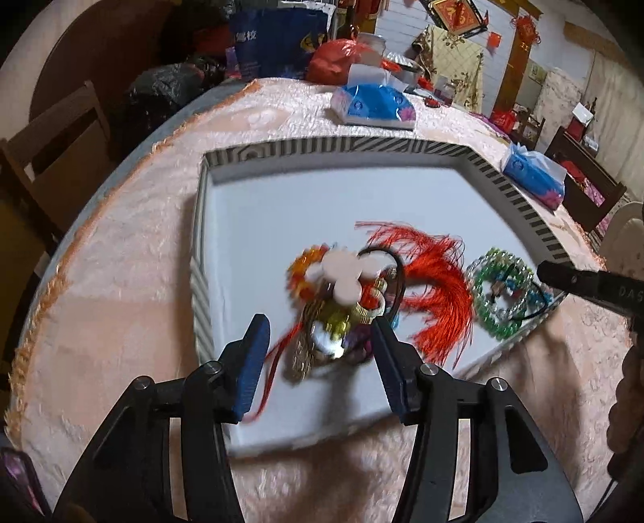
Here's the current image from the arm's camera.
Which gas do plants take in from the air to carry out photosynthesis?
Carbon dioxide
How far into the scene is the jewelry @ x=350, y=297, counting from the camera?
~128 millimetres
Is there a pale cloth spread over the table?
Yes, a pale pinkish cloth covers the table.
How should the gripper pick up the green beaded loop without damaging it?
Pinch it gently and lift slowly so the string holding the beads isn't strained.
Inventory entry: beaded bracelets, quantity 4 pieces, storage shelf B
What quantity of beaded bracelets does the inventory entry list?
4 pieces
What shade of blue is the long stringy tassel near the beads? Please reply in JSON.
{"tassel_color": "red", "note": "The tassel is red, not blue."}
